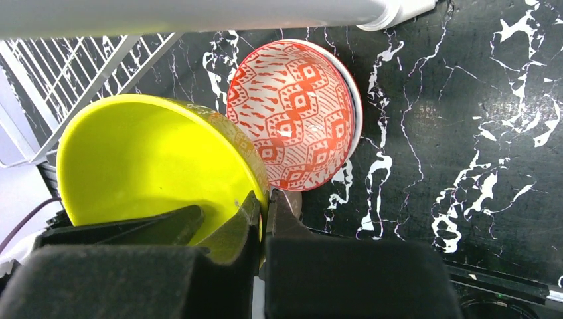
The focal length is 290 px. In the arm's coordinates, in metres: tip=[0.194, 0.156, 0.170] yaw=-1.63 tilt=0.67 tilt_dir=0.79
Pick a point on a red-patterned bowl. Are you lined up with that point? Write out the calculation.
Red-patterned bowl: at (290, 106)
Where the gripper would land if it went straight down: (342, 130)
Offset right in the picture ≈ -0.057 m
Offset up in the picture ≈ 0.010 m
Picture right, in the arm's axes = (cos(yaw), sin(yaw)) = (cos(-1.63), sin(-1.63)) = (-0.059, -0.998)
Picture up, in the arm's axes = (-sin(yaw), cos(yaw)) = (0.998, -0.059)
Move = offset right × picture right + offset up × picture up = -0.057 × (-0.059, -0.998) + 0.010 × (0.998, -0.059) = (0.013, 0.056) m
New position = tip + move = (0.194, 0.156) + (0.013, 0.056) = (0.207, 0.212) m
Distance to move = √(0.013² + 0.056²) = 0.057 m
Lined up (within 0.02 m)? 0.057 ≥ 0.02, so no
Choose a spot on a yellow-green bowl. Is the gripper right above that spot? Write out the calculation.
Yellow-green bowl: at (157, 156)
Where the gripper would land if it went straight down: (342, 130)
Offset right in the picture ≈ -0.075 m
Offset up in the picture ≈ 0.009 m (measured parallel to the ground, though from here the point appears below the landing spot)
Picture right, in the arm's axes = (cos(yaw), sin(yaw)) = (cos(-1.63), sin(-1.63)) = (-0.059, -0.998)
Picture up, in the arm's axes = (-sin(yaw), cos(yaw)) = (0.998, -0.059)
Move = offset right × picture right + offset up × picture up = -0.075 × (-0.059, -0.998) + 0.009 × (0.998, -0.059) = (0.013, 0.074) m
New position = tip + move = (0.194, 0.156) + (0.013, 0.074) = (0.207, 0.230) m
Distance to move = √(0.013² + 0.074²) = 0.075 m
Lined up (within 0.02 m)? 0.075 ≥ 0.02, so no
